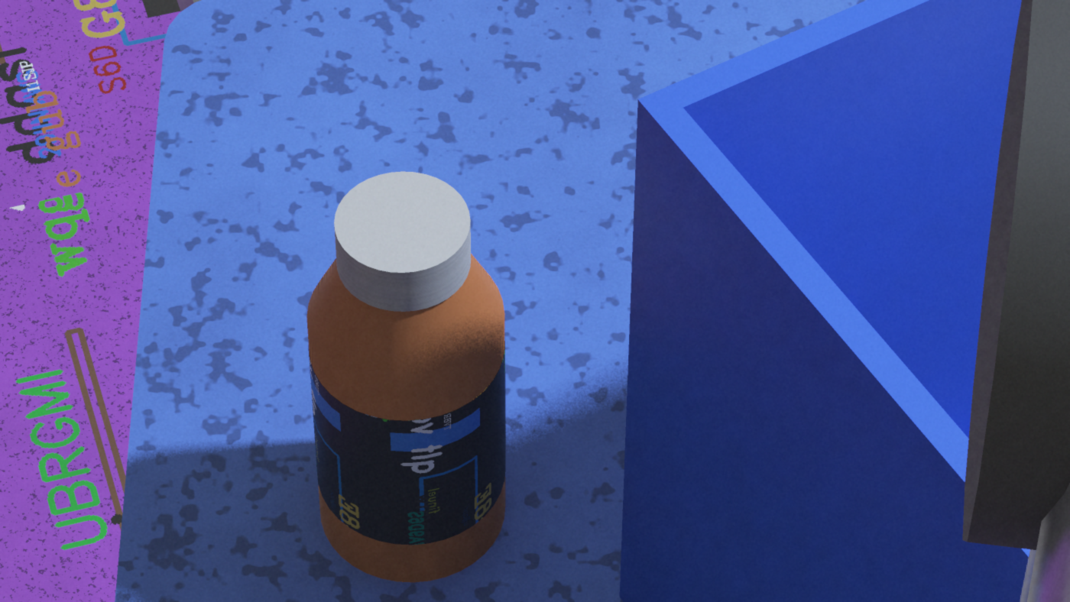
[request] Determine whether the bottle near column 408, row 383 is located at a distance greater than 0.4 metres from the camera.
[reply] Yep.
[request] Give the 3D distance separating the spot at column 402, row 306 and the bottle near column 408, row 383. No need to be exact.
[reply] It's about 0.02 metres.
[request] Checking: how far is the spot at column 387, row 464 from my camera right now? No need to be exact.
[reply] Roughly 0.81 metres.
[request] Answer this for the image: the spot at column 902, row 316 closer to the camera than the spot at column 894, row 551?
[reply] Nope.
